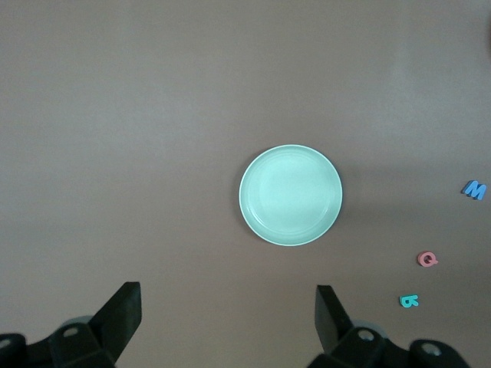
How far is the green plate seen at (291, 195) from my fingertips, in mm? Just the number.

444

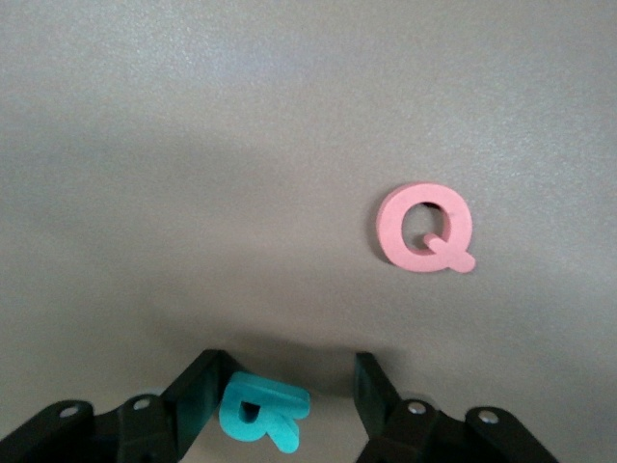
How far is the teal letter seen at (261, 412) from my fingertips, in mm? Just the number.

24

